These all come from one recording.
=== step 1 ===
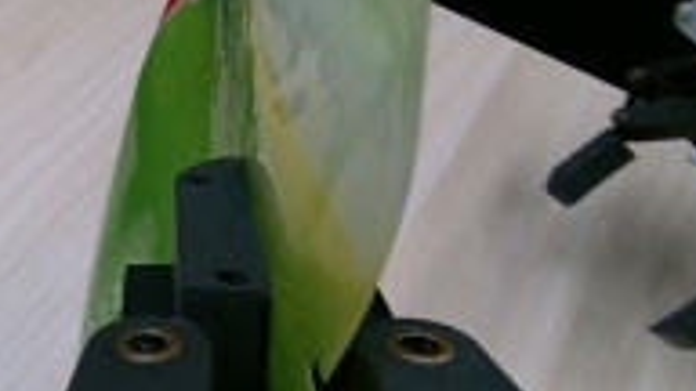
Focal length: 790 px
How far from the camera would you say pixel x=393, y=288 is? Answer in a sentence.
The depth is 15.3in.

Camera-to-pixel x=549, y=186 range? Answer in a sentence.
It's roughly 16.2in from the lens.

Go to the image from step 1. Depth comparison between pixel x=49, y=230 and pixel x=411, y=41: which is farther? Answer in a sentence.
Pixel x=49, y=230 is the farther one.

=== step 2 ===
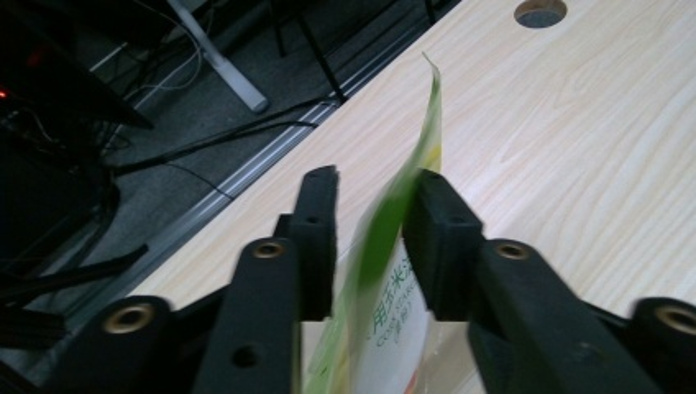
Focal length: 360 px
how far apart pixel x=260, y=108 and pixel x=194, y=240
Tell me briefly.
42.0in

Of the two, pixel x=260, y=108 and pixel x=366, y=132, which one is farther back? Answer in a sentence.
The more distant is pixel x=260, y=108.

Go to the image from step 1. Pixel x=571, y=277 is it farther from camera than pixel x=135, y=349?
yes

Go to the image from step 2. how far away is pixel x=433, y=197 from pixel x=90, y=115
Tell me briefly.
68.0in or so.

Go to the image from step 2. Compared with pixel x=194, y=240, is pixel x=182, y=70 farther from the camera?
yes

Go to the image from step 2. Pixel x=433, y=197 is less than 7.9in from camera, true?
yes

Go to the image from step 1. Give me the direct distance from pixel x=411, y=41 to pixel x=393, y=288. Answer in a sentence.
My estimate is 12.7in.

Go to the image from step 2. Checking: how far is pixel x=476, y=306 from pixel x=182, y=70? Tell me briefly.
roughly 72.2in

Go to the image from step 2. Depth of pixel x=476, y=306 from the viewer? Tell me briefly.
3.0in from the camera.

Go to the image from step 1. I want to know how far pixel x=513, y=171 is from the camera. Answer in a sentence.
It's roughly 18.7in from the lens.

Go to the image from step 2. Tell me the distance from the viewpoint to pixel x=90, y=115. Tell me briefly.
Estimated at 56.0in.

